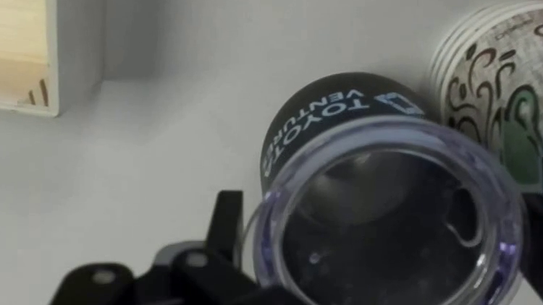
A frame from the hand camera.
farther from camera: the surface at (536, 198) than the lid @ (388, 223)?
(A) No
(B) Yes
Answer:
A
